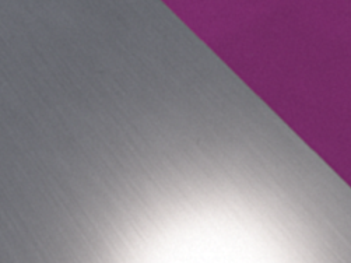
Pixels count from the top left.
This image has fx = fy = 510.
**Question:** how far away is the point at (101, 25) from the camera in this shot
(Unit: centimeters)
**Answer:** 48.1

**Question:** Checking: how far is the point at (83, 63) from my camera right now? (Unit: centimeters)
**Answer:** 45.4

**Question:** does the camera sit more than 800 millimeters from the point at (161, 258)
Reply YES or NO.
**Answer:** NO

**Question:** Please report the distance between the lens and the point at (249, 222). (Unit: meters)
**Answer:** 0.399

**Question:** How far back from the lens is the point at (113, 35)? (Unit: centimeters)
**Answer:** 47.7

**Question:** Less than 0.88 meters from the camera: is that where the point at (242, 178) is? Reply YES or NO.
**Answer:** YES

